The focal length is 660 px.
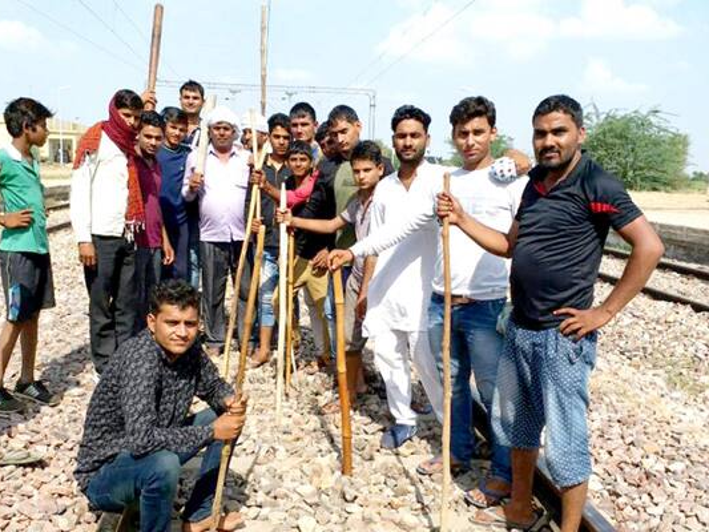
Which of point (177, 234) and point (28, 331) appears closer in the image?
point (28, 331)

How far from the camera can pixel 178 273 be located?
5.70m

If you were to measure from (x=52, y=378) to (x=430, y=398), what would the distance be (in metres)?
3.13

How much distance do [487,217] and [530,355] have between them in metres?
0.86

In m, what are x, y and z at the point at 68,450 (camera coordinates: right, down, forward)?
(-1.75, 1.13, 3.99)

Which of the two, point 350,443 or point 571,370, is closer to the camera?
point 571,370

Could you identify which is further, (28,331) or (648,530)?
(28,331)

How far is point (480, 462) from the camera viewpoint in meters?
4.04

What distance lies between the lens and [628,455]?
418 cm

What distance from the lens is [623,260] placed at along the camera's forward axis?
1312 cm

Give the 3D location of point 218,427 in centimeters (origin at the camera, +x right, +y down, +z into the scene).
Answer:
(-60, 72, 292)

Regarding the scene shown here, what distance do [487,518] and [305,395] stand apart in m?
2.04

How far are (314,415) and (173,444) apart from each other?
201 cm

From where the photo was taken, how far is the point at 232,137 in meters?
5.45

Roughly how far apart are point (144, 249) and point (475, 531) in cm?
309

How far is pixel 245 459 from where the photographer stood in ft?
13.2

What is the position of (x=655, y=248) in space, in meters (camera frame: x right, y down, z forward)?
(1.18, -0.07, 2.60)

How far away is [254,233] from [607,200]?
3.32 meters

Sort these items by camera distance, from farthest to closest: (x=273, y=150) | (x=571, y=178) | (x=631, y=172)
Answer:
(x=631, y=172) → (x=273, y=150) → (x=571, y=178)

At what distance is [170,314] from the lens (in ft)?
9.23

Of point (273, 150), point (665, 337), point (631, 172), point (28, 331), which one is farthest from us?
point (631, 172)

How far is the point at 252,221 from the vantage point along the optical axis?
15.3 ft

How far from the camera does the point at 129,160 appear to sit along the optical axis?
4640 mm
